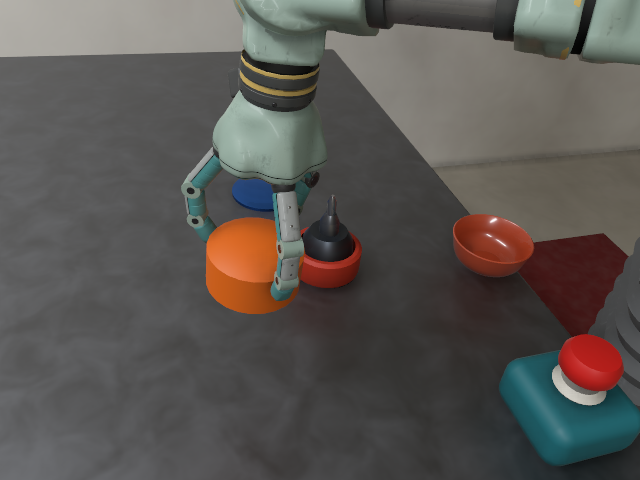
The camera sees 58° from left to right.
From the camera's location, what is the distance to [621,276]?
1.067 metres

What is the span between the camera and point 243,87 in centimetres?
42.4

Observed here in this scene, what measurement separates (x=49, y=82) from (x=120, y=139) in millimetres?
295

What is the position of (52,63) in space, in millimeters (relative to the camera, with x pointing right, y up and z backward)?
(-587, 387, -1263)

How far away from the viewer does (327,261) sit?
74.1 cm

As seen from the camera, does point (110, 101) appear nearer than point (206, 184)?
No

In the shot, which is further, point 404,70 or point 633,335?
point 404,70

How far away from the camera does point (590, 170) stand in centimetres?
285.3

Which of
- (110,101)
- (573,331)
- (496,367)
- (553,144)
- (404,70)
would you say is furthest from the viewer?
(553,144)

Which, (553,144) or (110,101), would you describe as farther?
(553,144)

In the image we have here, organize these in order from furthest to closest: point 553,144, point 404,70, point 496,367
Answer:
point 553,144 > point 404,70 > point 496,367

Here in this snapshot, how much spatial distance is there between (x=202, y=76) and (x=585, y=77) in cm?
208.8

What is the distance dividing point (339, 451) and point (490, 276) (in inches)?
13.39

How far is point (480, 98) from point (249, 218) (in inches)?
89.16

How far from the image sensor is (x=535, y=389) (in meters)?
0.587

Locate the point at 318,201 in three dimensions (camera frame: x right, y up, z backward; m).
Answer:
(-0.002, 0.062, -0.926)

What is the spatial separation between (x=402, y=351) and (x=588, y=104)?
2541 millimetres

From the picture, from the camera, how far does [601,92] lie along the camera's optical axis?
2.762m

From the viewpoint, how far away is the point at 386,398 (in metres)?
0.633

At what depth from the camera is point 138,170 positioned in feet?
3.128

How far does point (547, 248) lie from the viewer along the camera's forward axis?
2.291 m

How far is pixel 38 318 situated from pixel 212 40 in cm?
162.1

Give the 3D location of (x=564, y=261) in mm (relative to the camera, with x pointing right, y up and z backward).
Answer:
(949, -83, -2233)
